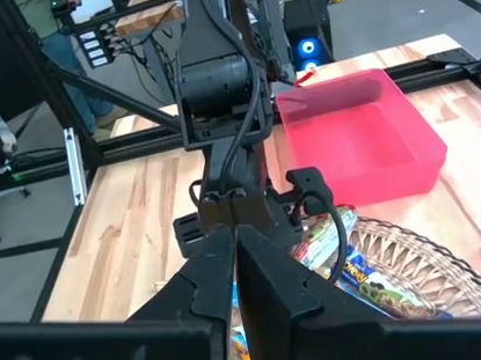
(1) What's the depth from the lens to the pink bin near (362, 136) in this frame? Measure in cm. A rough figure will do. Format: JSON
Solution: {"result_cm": 63}
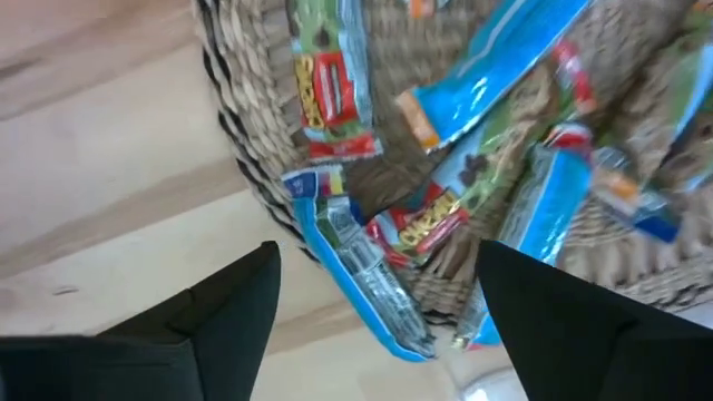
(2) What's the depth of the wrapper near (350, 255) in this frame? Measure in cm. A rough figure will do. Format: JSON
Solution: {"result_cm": 17}
